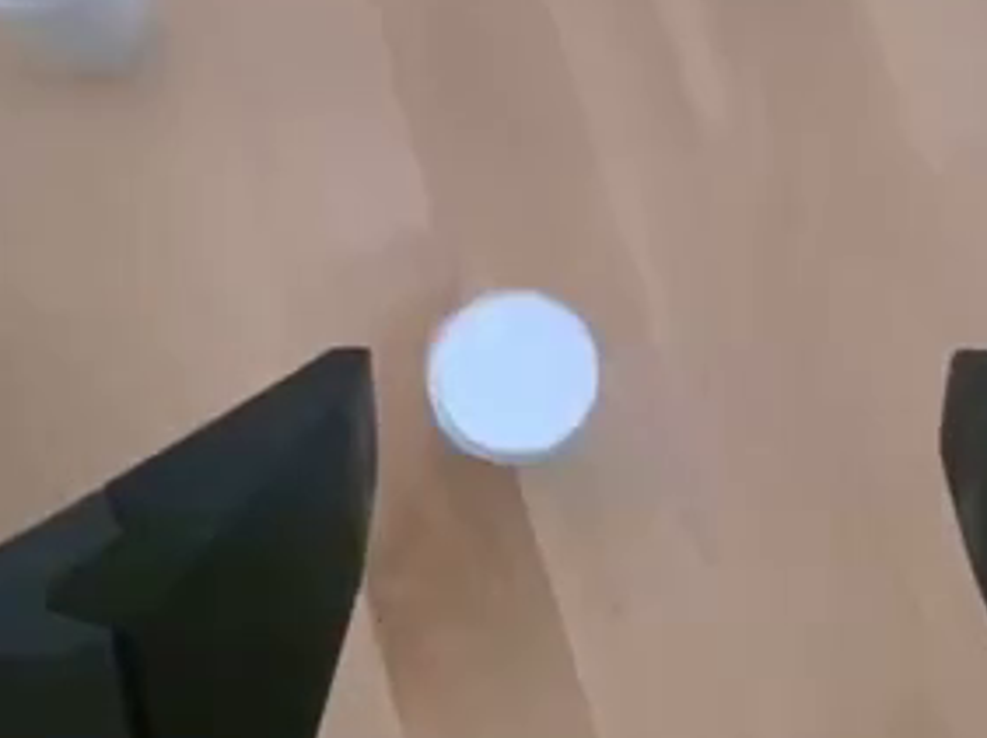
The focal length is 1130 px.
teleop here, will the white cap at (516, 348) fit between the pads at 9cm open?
Yep.
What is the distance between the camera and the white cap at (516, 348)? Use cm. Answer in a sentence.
It's roughly 25.4cm from the lens.
